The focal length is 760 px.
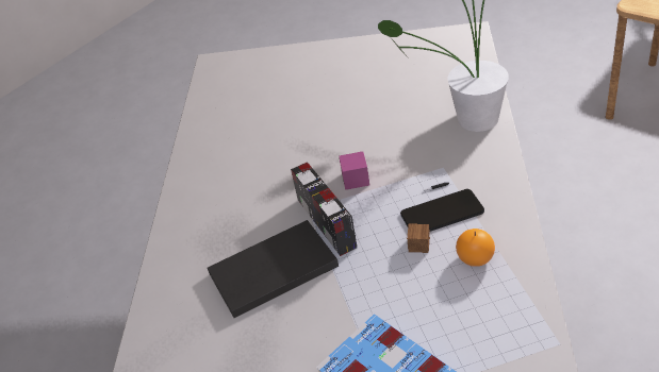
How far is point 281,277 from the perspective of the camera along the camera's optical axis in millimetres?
1400

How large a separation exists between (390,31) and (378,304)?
64.2cm

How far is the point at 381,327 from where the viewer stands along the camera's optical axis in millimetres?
1288

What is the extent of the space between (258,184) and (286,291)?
0.316 metres

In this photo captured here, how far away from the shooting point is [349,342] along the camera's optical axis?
127.4 cm

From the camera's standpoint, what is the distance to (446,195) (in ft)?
5.019

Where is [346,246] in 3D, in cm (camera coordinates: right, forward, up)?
(3.2, 143.9, -11.4)

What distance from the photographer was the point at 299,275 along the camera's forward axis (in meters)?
1.397

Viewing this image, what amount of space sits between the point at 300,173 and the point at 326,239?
0.140 meters

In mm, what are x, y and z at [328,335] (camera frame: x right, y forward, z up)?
(-2, 1318, -260)

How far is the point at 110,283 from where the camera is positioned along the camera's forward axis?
8.348 feet

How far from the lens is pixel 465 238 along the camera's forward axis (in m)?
1.358

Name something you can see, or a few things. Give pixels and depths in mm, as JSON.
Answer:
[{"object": "box", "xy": [272, 268], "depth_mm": 1420}, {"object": "cube", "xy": [418, 238], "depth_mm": 1403}]

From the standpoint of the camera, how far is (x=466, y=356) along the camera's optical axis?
1251 mm

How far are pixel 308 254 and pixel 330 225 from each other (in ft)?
0.236
